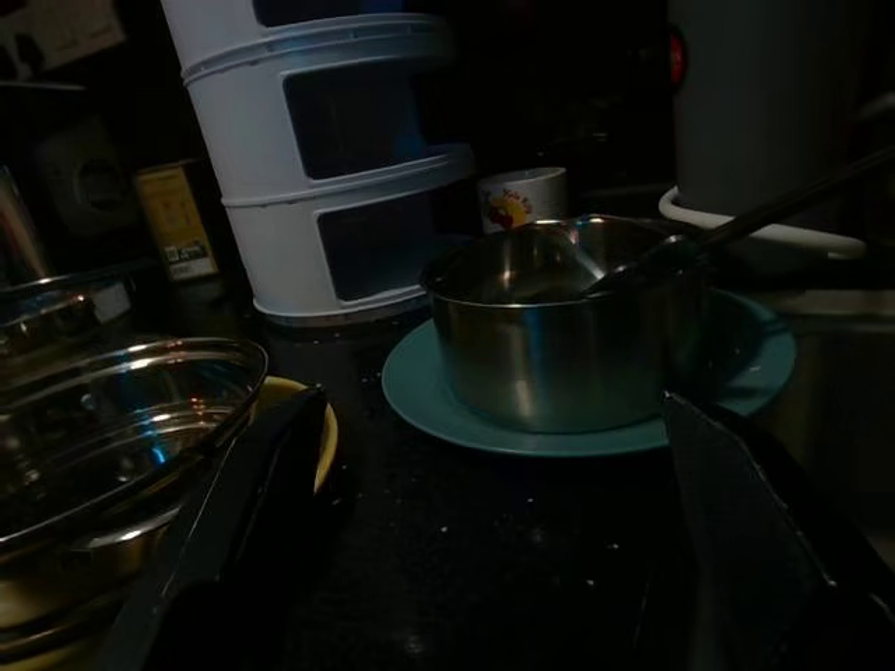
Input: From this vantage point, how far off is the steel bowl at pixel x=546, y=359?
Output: approximately 24.8 centimetres
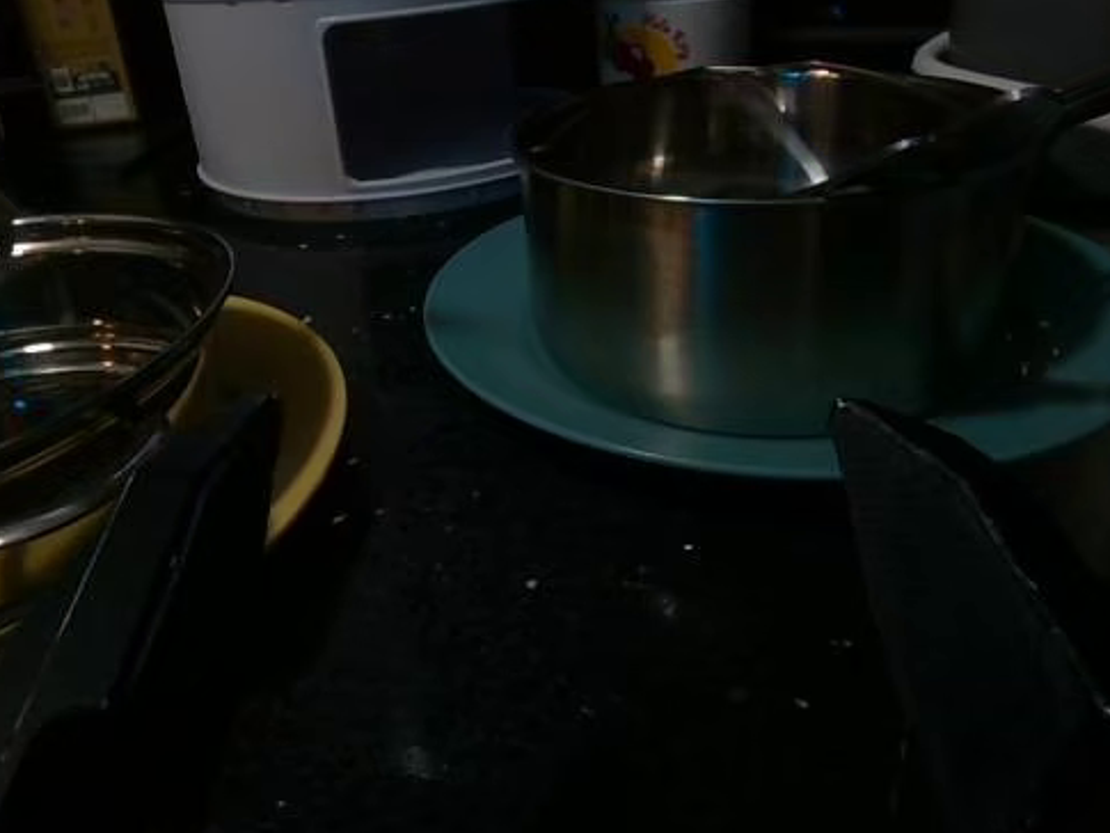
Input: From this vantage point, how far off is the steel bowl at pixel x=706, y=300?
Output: approximately 23.1 centimetres
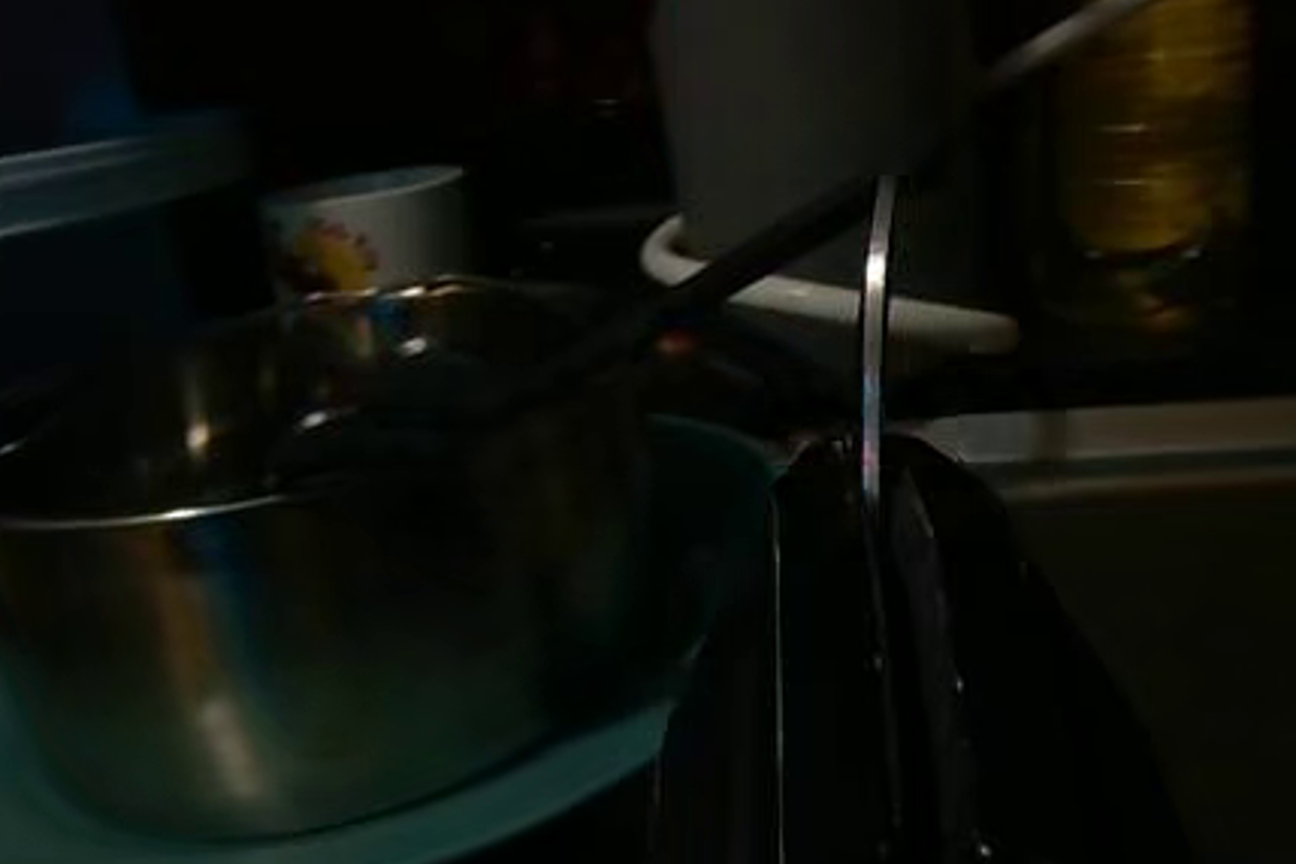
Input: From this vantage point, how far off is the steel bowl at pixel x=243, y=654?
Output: approximately 21.0 centimetres
